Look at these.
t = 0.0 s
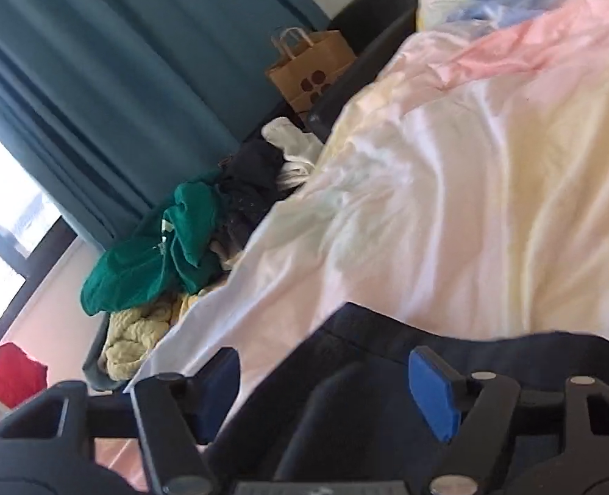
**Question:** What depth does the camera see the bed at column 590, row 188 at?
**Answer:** The bed at column 590, row 188 sits 24.9 cm from the camera.

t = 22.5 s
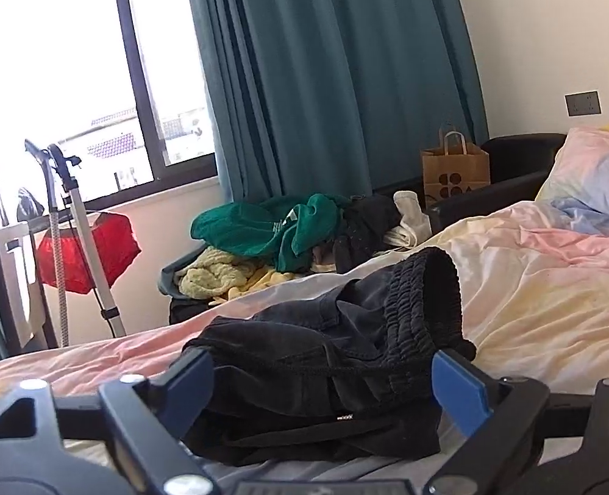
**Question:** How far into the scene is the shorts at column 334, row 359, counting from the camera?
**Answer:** The estimated depth of the shorts at column 334, row 359 from the camera is 40.4 cm.

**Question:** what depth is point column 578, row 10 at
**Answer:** Seen from the camera, point column 578, row 10 lies at a depth of 128.5 cm.

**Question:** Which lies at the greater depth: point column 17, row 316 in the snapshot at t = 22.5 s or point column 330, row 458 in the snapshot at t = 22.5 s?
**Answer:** Of point column 17, row 316 in the snapshot at t = 22.5 s and point column 330, row 458 in the snapshot at t = 22.5 s, the one with the larger depth is point column 17, row 316 in the snapshot at t = 22.5 s.

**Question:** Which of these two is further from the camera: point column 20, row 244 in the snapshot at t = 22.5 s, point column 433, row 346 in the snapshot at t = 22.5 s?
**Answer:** Between point column 20, row 244 in the snapshot at t = 22.5 s and point column 433, row 346 in the snapshot at t = 22.5 s, the object deeper in the scene is point column 20, row 244 in the snapshot at t = 22.5 s.

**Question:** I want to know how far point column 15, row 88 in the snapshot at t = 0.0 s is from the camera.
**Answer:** The z-distance from the camera to point column 15, row 88 in the snapshot at t = 0.0 s is 127.6 cm.

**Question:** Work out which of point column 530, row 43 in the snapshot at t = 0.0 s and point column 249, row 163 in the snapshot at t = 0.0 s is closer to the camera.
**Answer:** Of point column 249, row 163 in the snapshot at t = 0.0 s and point column 530, row 43 in the snapshot at t = 0.0 s, the one nearer the lens is point column 530, row 43 in the snapshot at t = 0.0 s.

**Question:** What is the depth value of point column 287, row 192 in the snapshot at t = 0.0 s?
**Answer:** The range from the camera to point column 287, row 192 in the snapshot at t = 0.0 s is 119.1 cm.

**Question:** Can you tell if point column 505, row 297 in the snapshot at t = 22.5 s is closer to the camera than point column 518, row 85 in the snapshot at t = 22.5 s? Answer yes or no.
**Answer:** yes

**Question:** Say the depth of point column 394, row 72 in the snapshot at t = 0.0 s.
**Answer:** Measured from the camera, point column 394, row 72 in the snapshot at t = 0.0 s is 63.8 cm away.

